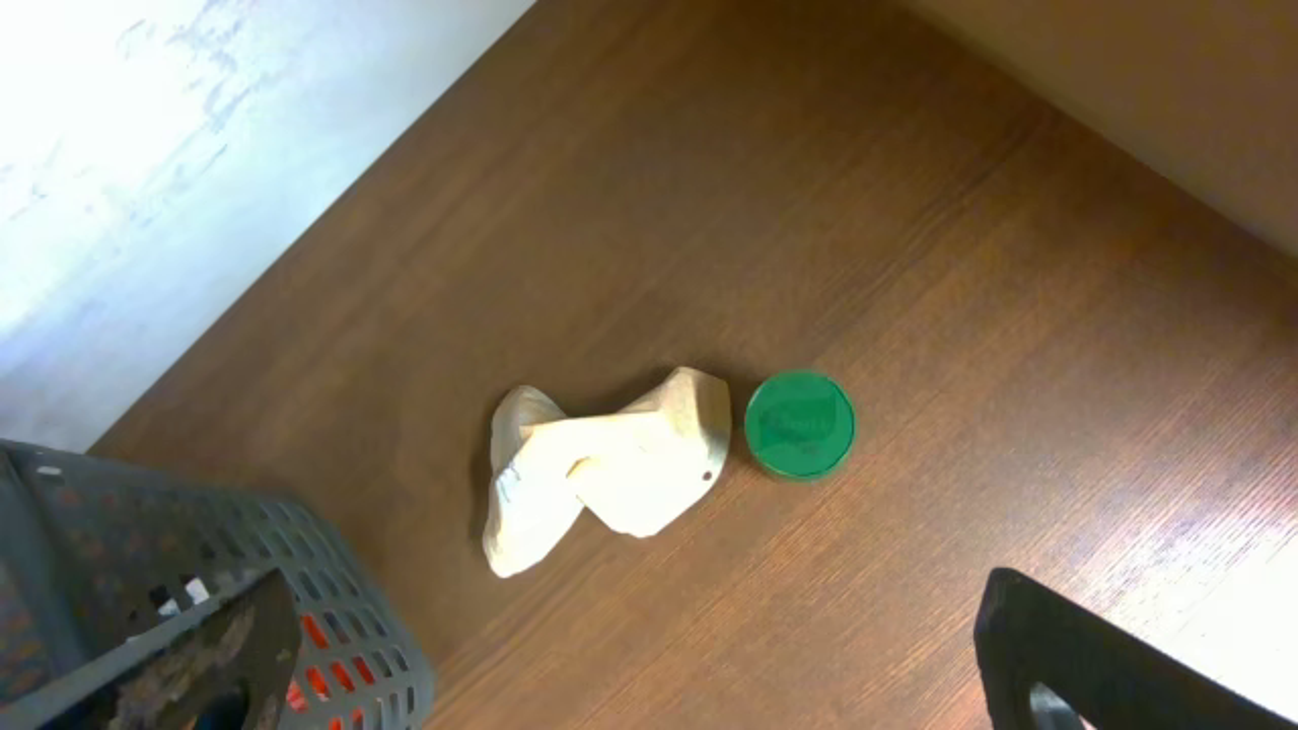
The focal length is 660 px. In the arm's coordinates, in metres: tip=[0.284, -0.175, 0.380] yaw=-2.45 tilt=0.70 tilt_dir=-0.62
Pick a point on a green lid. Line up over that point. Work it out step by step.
Green lid: pixel (800, 424)
Spot straight below the gripper: (761, 540)
Error right in the image ≈ 0.029 m
Error up in the image ≈ 0.071 m
Image right, in the arm's axes = (cos(yaw), sin(yaw)) = (cos(-2.45), sin(-2.45)) = (-0.770, -0.638)
Image up, in the arm's axes = (-sin(yaw), cos(yaw)) = (0.638, -0.770)
Move = error right · image right + error up · image up = 0.029 · (-0.770, -0.638) + 0.071 · (0.638, -0.770) = (0.023, -0.073) m
New position = tip + move = (0.284, -0.175) + (0.023, -0.073) = (0.307, -0.248) m
Length of the move = √(0.023² + (-0.073)²) = 0.077 m
Lined up before moving (within 0.02 m)? 0.077 ≥ 0.02, so no
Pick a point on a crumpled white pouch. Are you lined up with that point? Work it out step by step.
Crumpled white pouch: pixel (599, 471)
Spot straight below the gripper: (761, 540)
Error right in the image ≈ -0.106 m
Error up in the image ≈ 0.046 m
Image right, in the arm's axes = (cos(yaw), sin(yaw)) = (cos(-2.45), sin(-2.45)) = (-0.770, -0.638)
Image up, in the arm's axes = (-sin(yaw), cos(yaw)) = (0.638, -0.770)
Move = error right · image right + error up · image up = -0.106 · (-0.770, -0.638) + 0.046 · (0.638, -0.770) = (0.111, 0.032) m
New position = tip + move = (0.284, -0.175) + (0.111, 0.032) = (0.395, -0.143) m
Length of the move = √(0.111² + 0.032²) = 0.116 m
Lined up (within 0.02 m)? 0.116 ≥ 0.02, so no
